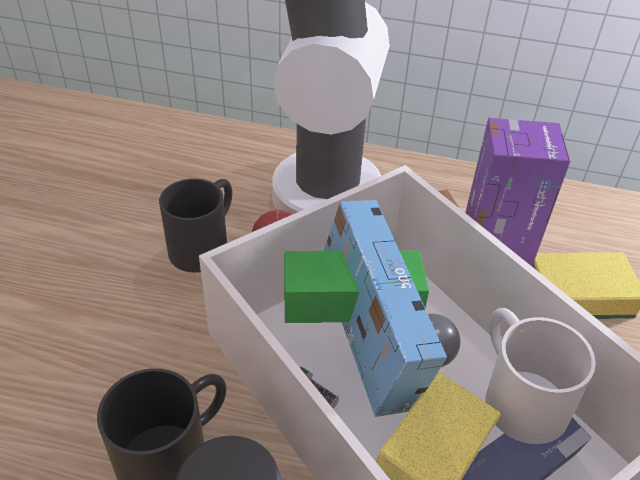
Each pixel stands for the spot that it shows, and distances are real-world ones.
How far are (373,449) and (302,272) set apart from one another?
0.593ft

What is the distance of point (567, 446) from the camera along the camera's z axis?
61.3cm

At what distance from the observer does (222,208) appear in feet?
2.543

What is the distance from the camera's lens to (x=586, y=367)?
584 millimetres

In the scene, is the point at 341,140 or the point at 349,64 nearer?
the point at 349,64

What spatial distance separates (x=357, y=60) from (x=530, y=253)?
0.287 meters

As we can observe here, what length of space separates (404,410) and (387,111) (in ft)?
2.198

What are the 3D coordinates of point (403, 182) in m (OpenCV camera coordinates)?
(0.094, -0.065, 0.774)

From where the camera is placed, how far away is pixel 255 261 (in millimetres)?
703

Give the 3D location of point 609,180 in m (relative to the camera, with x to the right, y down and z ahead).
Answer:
(0.485, -0.100, 1.150)

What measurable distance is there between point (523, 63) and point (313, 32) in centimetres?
47.4

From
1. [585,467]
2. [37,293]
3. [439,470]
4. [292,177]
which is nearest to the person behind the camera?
[439,470]

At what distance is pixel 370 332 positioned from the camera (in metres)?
0.604

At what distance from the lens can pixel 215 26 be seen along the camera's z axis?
1143 millimetres

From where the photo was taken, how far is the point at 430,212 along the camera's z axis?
0.754 metres

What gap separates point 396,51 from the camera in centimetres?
109.0

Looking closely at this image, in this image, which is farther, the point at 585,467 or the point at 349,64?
the point at 349,64
